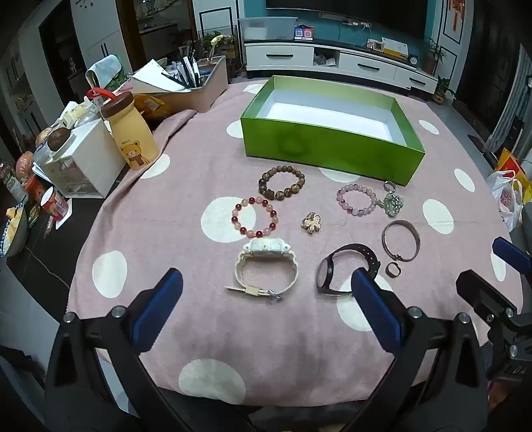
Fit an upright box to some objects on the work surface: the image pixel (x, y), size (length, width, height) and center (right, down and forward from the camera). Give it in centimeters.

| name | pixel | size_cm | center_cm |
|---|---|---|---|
| black smart band | [325, 273] | [7.7, 4.8, 3.2] | [8.6, 5.6, 19.8] |

